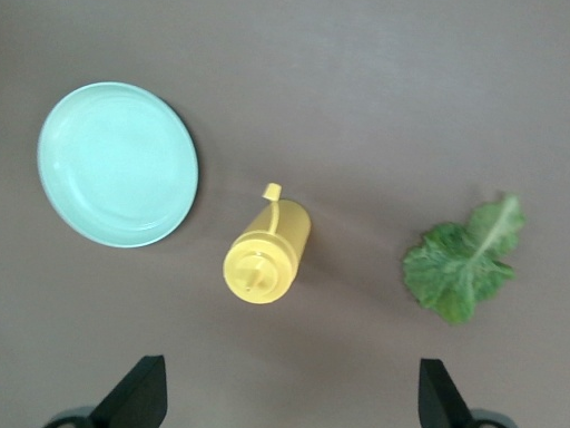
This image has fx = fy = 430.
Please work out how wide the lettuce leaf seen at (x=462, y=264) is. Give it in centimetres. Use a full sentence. From the image, the width of the lettuce leaf seen at (x=462, y=264) is estimated at 10.7 cm.
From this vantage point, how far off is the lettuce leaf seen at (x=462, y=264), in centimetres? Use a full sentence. The depth of the lettuce leaf seen at (x=462, y=264) is 51.0 cm.
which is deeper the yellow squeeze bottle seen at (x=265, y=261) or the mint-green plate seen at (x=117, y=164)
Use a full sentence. Out of the yellow squeeze bottle seen at (x=265, y=261) and the mint-green plate seen at (x=117, y=164), the one further from the camera is the mint-green plate.
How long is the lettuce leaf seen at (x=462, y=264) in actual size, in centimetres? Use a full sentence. The length of the lettuce leaf seen at (x=462, y=264) is about 16.4 cm.
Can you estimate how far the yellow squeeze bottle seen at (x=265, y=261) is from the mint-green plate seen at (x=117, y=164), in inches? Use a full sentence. The yellow squeeze bottle seen at (x=265, y=261) lies at a distance from the mint-green plate seen at (x=117, y=164) of about 11.2 in.
